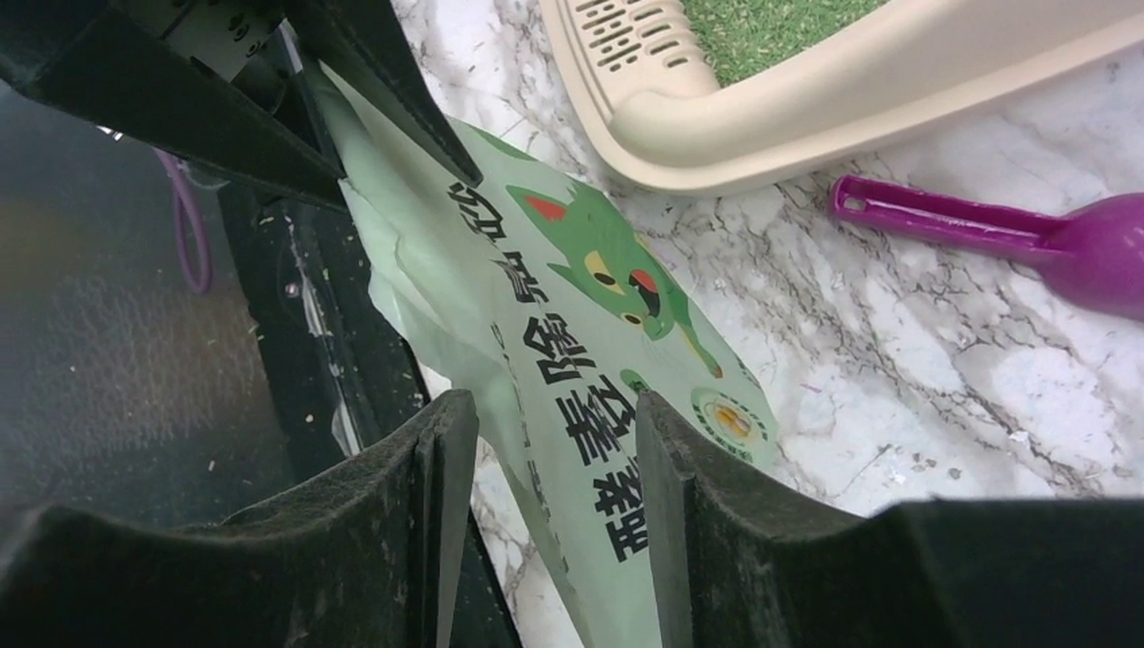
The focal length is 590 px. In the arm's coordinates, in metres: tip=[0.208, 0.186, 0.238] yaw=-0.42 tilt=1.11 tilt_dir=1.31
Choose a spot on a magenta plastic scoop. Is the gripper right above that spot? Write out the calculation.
Magenta plastic scoop: pixel (1082, 249)
Going straight down, the gripper lands at: (577, 407)
Offset right in the picture ≈ 0.206 m
Offset up in the picture ≈ 0.083 m
Picture right, in the arm's axes = (cos(yaw), sin(yaw)) = (cos(-0.42), sin(-0.42)) = (0.913, -0.408)
Picture up, in the arm's axes = (-sin(yaw), cos(yaw)) = (0.408, 0.913)
Move = offset right * picture right + offset up * picture up = 0.206 * (0.913, -0.408) + 0.083 * (0.408, 0.913) = (0.222, -0.008) m
New position = tip + move = (0.208, 0.186) + (0.222, -0.008) = (0.430, 0.178) m
Distance to move = sqrt(0.222^2 + (-0.008)^2) = 0.222 m
Lined up (within 0.02 m)? 0.222 >= 0.02, so no
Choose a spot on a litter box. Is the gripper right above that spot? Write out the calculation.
Litter box: pixel (931, 57)
Going straight down, the gripper lands at: (577, 407)
Offset right in the picture ≈ 0.130 m
Offset up in the picture ≈ 0.150 m
Picture right, in the arm's axes = (cos(yaw), sin(yaw)) = (cos(-0.42), sin(-0.42)) = (0.913, -0.408)
Picture up, in the arm's axes = (-sin(yaw), cos(yaw)) = (0.408, 0.913)
Move = offset right * picture right + offset up * picture up = 0.130 * (0.913, -0.408) + 0.150 * (0.408, 0.913) = (0.180, 0.084) m
New position = tip + move = (0.208, 0.186) + (0.180, 0.084) = (0.388, 0.270) m
Distance to move = sqrt(0.180^2 + 0.084^2) = 0.199 m
Lined up (within 0.02 m)? 0.199 >= 0.02, so no
